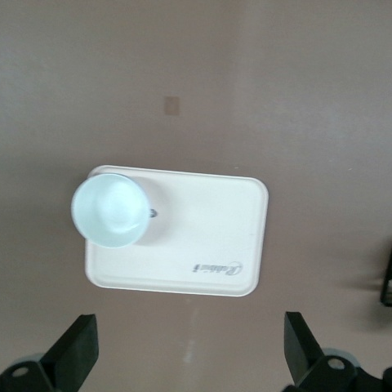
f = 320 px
<question>Vertically, in the tool's frame, how far is it from the tool tip's line to the cup at <111, 211>? I need it in centimetres. A rough figure will do.</question>
<answer>Up: 1 cm</answer>
<question>Relative to the gripper, is the cup at <111, 211> on the left?
(1) Yes
(2) No</question>
<answer>(1)</answer>
<question>Is the cream tray at <201, 232> at a distance of less than 90 cm from the tips of the gripper fingers?
(1) No
(2) Yes</question>
<answer>(2)</answer>
